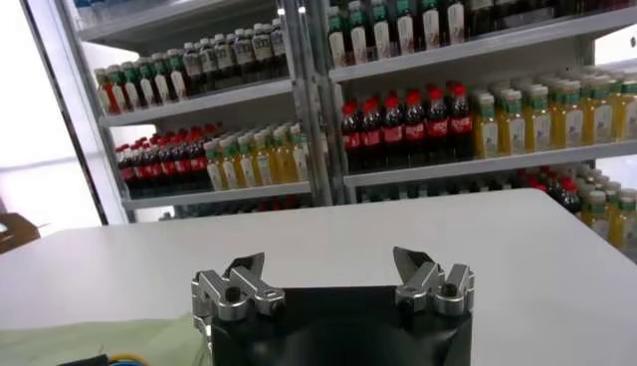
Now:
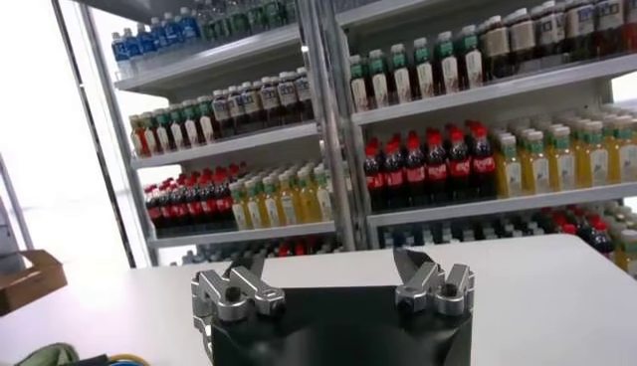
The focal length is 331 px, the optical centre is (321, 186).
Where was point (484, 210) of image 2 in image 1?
[460, 171]
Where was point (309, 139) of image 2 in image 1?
[285, 97]
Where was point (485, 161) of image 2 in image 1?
[462, 121]
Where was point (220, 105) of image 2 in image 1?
[192, 59]
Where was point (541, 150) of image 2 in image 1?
[519, 111]
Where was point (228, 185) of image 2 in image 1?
[202, 144]
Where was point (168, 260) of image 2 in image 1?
[145, 219]
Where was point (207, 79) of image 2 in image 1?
[177, 30]
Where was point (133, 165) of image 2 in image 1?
[103, 123]
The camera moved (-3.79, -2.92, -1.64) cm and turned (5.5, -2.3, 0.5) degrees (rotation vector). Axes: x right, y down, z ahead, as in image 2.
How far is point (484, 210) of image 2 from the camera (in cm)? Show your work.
Same point in image 1: (460, 171)
Lens distortion: small
With the camera's turn undone = (460, 171) rotated by (-5.5, 2.3, -0.5) degrees = (476, 202)
Disparity in x = 476 - 484 = -8 px, too small to triangulate
Depth by eye: about 105.2 cm
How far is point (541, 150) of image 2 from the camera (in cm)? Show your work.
Same point in image 1: (519, 111)
Lens distortion: small
With the camera's turn undone = (519, 111) rotated by (-5.5, 2.3, -0.5) degrees = (533, 141)
Disparity in y = 141 - 150 = -9 px, too small to triangulate
Depth by eye: about 99.6 cm
